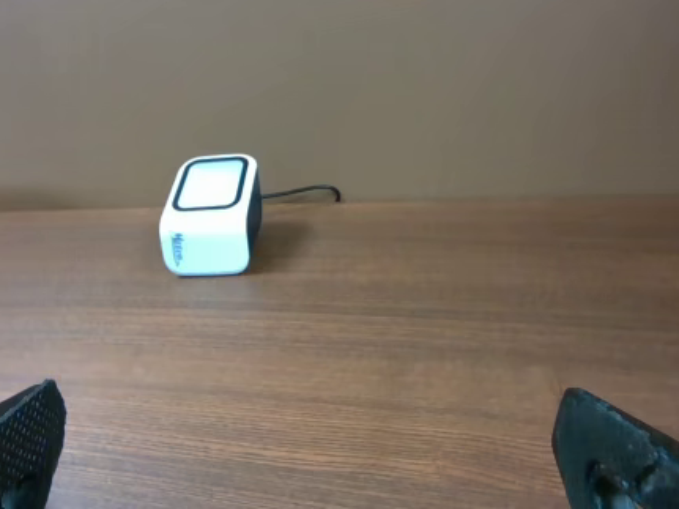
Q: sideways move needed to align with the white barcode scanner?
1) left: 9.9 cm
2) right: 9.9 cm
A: 1
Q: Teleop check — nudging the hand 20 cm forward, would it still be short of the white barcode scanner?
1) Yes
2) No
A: 1
